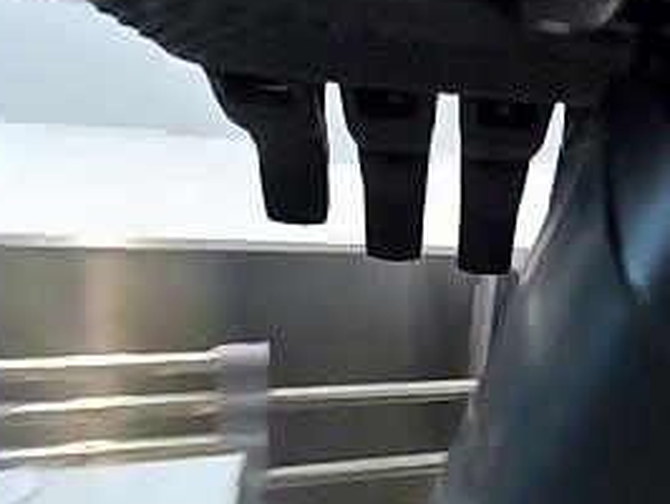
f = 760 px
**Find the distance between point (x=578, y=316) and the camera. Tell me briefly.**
Along the camera's viewing axis, point (x=578, y=316) is 58 mm out.

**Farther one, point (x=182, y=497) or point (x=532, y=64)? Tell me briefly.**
Between point (x=532, y=64) and point (x=182, y=497), the one that lies farther from the camera is point (x=182, y=497).

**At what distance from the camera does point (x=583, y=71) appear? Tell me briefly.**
From the lens, point (x=583, y=71) is about 72 mm away.

